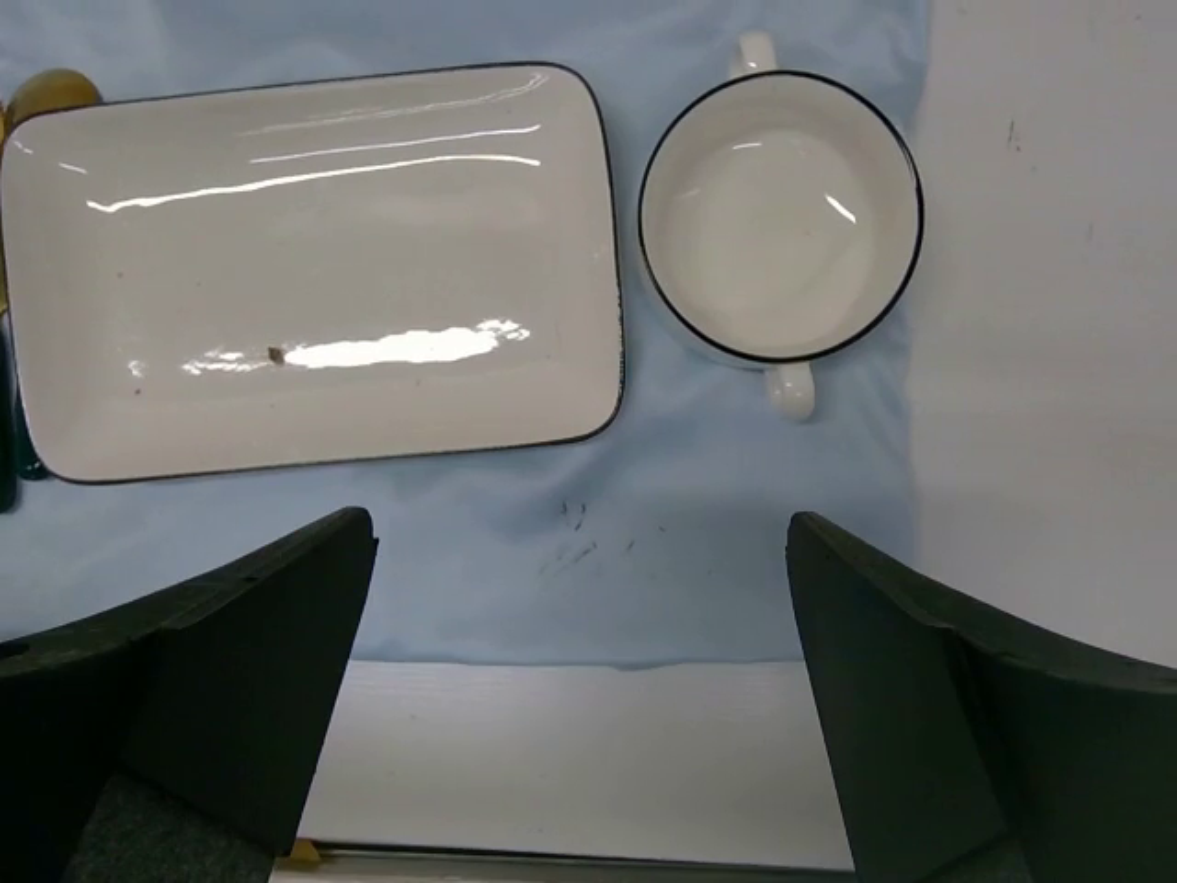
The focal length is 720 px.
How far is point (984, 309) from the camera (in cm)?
31.6
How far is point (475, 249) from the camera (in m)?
0.301
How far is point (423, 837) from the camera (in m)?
0.332
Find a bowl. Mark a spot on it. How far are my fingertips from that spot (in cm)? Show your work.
Where the fingertips would meet: pixel (576, 529), depth ≈ 14.9 cm
Bowl: pixel (780, 214), depth ≈ 29.8 cm
Forward = object depth - fingertip depth = 29.8 - 14.9 = 14.9 cm
Right of the fingertips ≈ 7.9 cm
Down from the fingertips ≈ -11.1 cm
Straight-line distance = sqrt(forward^2 + right^2 + down^2) = sqrt(14.9^2 + 7.9^2 + (-11.1)^2) = 20.2 cm
